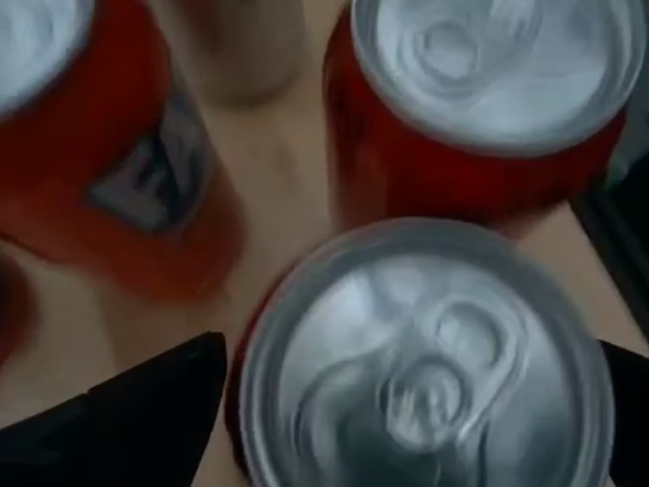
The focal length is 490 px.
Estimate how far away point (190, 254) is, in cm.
15.8
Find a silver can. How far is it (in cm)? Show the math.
Pixel: (425, 385)
Endpoints: (242, 379), (609, 379)
Span in the image = 609 - 242 = 367 px
True span: about 5.6 cm
Distance = focal length * true span / span in the image = 490 * 5.6 / 367 = 7.5 cm
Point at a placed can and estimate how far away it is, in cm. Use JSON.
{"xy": [479, 87], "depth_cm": 8.8}
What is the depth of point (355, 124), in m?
0.098
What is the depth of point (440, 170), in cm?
9.0
